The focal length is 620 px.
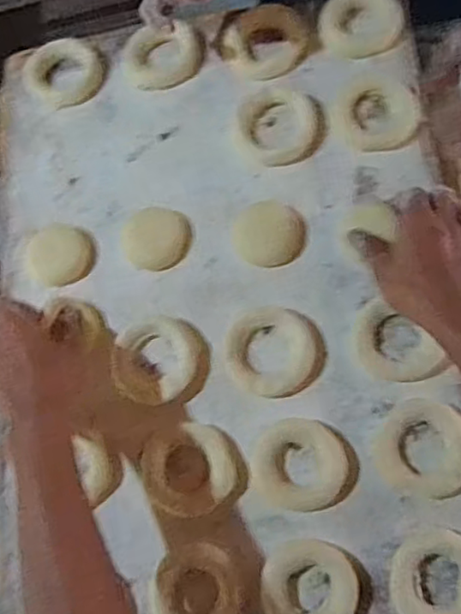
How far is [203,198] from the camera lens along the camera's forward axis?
23.09 inches

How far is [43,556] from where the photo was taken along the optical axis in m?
0.389

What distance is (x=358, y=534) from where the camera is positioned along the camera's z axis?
1.621 ft

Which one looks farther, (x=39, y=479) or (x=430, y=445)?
(x=430, y=445)

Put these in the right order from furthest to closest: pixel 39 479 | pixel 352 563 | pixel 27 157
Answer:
pixel 27 157, pixel 352 563, pixel 39 479

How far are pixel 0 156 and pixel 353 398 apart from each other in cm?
44.4

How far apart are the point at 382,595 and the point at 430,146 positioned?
0.386 m

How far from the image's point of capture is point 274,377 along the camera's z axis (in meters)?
0.524

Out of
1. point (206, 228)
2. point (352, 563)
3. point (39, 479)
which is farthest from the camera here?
point (206, 228)

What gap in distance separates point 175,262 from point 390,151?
0.222m

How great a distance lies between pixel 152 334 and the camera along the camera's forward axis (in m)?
0.549

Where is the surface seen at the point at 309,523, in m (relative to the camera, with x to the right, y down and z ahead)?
(0.065, 0.178, 0.501)

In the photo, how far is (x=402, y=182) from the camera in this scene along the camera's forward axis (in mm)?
561

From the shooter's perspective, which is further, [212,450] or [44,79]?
[44,79]

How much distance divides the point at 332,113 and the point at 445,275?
0.709 feet

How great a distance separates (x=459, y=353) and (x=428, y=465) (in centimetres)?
11.1

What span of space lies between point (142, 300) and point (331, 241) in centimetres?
17.7

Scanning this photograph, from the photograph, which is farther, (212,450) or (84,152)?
(84,152)

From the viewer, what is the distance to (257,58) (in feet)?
2.003

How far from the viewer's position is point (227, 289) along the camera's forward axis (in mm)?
558

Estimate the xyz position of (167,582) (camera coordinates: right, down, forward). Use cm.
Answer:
(-5.1, 22.2, 49.2)

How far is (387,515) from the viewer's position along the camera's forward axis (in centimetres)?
49.2

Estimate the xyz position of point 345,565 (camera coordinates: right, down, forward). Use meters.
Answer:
(0.090, 0.203, 0.478)
